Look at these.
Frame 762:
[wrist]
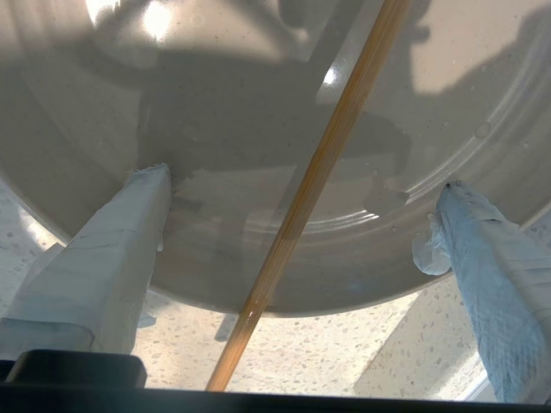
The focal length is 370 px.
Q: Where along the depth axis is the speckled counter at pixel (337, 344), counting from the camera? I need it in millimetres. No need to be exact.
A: About 210mm from the camera.
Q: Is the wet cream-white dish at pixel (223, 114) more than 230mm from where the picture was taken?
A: No.
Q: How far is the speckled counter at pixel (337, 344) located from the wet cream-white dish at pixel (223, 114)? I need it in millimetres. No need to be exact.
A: The distance is about 148mm.
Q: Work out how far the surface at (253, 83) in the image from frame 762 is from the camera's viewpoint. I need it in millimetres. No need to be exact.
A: Estimated at 125mm.
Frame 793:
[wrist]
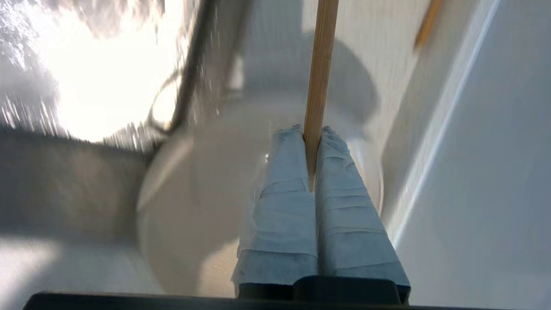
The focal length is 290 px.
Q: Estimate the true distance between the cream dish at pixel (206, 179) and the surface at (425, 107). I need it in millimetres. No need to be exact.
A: roughly 206mm
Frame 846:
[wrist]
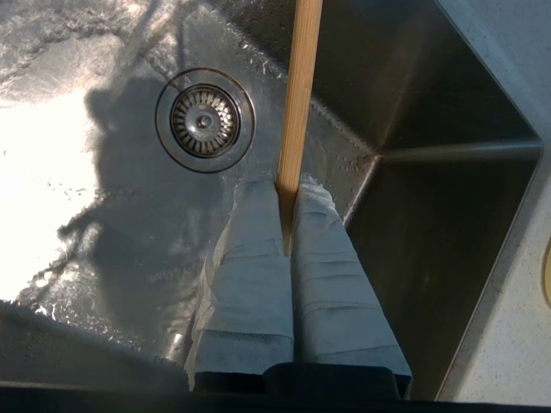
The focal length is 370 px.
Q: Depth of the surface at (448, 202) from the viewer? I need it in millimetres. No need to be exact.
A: Looks like 420mm.
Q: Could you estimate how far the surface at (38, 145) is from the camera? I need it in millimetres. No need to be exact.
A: Close to 335mm.
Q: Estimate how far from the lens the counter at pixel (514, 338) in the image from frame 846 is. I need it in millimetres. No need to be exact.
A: 357mm from the camera.
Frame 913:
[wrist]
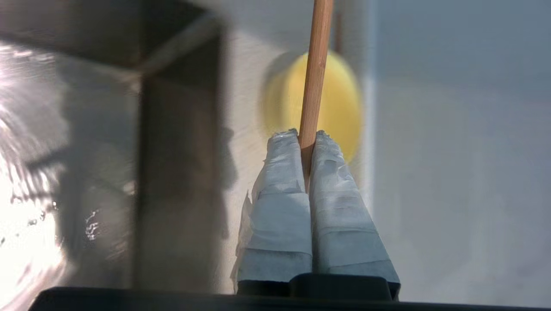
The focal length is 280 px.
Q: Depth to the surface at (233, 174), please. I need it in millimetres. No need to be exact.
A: It's roughly 273mm from the lens.
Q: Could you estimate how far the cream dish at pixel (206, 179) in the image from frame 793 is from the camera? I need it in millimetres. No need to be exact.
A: It's 254mm away.
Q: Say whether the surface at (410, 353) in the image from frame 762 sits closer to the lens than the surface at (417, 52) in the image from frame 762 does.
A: No.
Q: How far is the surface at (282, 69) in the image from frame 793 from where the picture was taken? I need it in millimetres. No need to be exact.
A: That's 236mm.
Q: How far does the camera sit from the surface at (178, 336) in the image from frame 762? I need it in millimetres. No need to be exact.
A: Looks like 183mm.
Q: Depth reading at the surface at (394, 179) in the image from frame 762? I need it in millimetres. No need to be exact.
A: I'd estimate 152mm.
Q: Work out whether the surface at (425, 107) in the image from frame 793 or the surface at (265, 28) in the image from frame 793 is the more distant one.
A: The surface at (425, 107) in the image from frame 793 is farther.
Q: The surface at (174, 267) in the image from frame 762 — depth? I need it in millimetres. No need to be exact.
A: Close to 134mm.
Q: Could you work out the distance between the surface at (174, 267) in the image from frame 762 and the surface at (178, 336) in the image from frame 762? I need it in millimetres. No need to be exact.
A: Roughly 66mm.
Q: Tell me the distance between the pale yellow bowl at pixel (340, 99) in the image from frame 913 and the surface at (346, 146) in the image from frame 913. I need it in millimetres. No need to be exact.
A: approx 55mm
